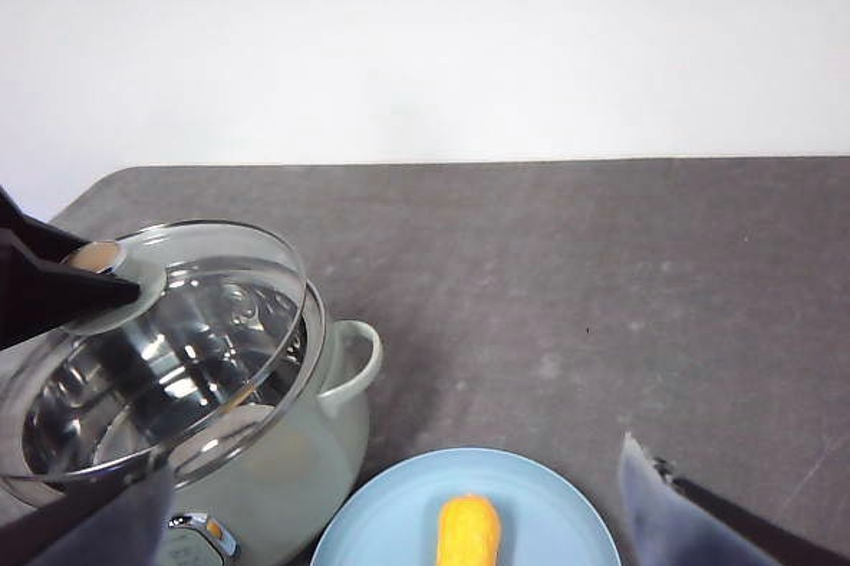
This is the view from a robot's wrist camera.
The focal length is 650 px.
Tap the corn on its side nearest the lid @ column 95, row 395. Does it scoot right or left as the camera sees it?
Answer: right
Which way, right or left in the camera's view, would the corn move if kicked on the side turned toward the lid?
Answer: right
